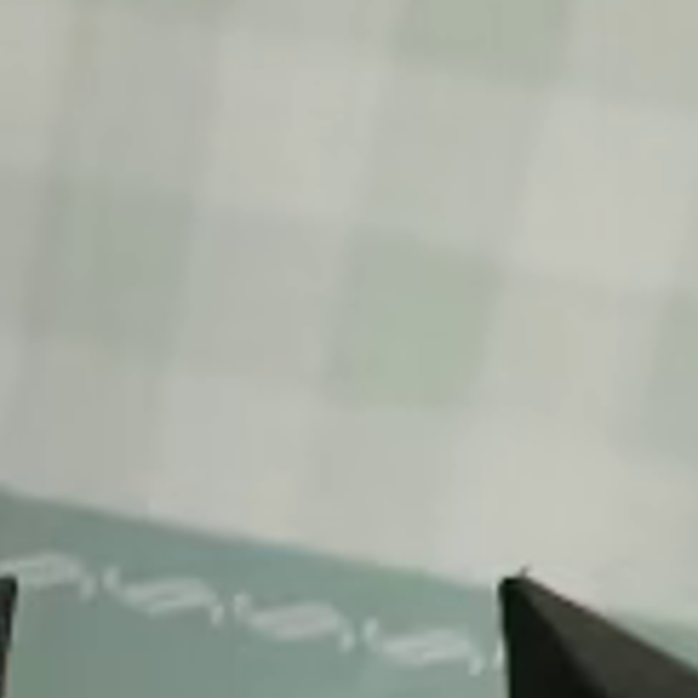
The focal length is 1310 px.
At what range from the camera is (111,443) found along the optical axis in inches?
13.48

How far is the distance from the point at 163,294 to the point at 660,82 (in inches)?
5.22

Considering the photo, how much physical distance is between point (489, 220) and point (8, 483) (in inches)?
5.65

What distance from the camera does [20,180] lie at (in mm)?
327

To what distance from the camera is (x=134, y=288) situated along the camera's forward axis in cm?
33.3

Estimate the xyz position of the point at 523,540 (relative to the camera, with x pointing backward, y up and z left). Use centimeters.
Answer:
(-34.9, -5.0, -4.6)

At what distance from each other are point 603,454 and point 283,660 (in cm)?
10.1

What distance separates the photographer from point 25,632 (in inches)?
13.81

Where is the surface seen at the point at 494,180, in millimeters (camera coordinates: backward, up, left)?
(-327, 42, -36)

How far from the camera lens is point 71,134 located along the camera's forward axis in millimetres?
324

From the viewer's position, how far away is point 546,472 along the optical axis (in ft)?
1.132

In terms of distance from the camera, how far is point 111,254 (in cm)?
33.1

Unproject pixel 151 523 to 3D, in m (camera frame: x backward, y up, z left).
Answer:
(-0.347, -0.047, 0.053)

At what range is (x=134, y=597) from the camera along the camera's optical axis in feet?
1.150

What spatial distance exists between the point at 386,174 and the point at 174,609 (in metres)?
0.129

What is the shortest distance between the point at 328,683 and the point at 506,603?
17.2cm

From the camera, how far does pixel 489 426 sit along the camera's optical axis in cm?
34.2
